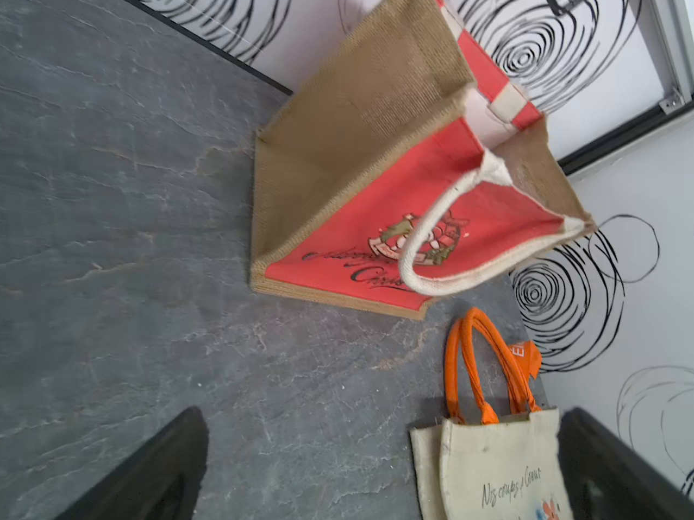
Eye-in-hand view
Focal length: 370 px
Q: left or right for the white handle at column 492, row 171
A: right
Q: How far past the fingertips, in the pointing direction, is the white handle at column 492, row 171? Measure in centimetres.
A: 16.0
Q: How far must the jaws travel forward to reach the level of the bag at column 386, row 196? Measure in centimetres.
A: 19.7
